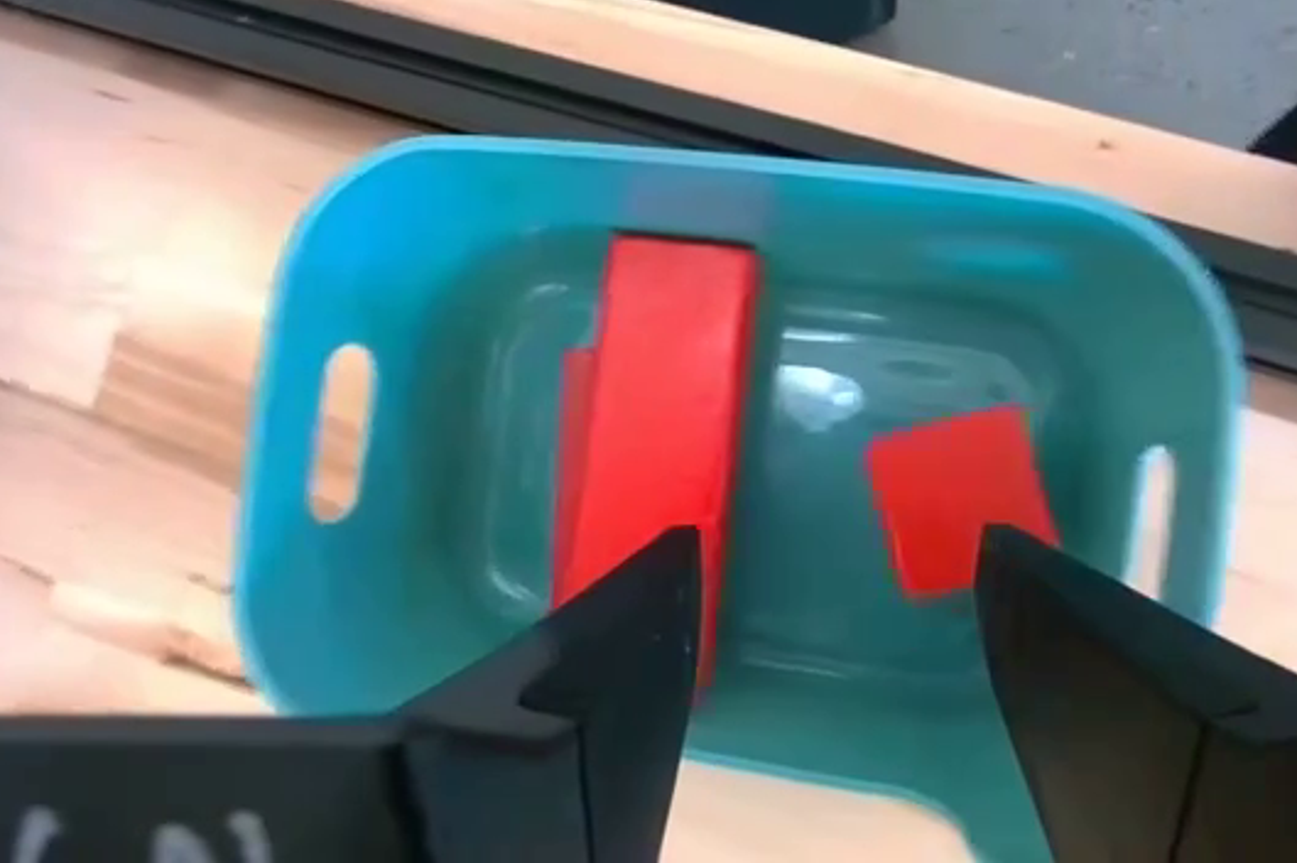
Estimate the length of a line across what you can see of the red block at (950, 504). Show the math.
Actual size ≈ 3.1 cm
Edges: (882, 524), (1038, 480)
Apparent size = √((1038 − 882)² + (524 − 480)²) = 162 px
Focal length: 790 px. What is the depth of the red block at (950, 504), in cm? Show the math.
Depth = focal length × actual size / apparent size = 790 × 3.1 / 162 = 15.1 cm
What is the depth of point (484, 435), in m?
0.19
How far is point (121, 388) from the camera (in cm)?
21.2
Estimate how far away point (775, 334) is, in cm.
18.5
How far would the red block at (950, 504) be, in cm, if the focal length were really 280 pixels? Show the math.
Depth = focal length × actual size / apparent size = 280 × 3.1 / 162 = 5.4 cm
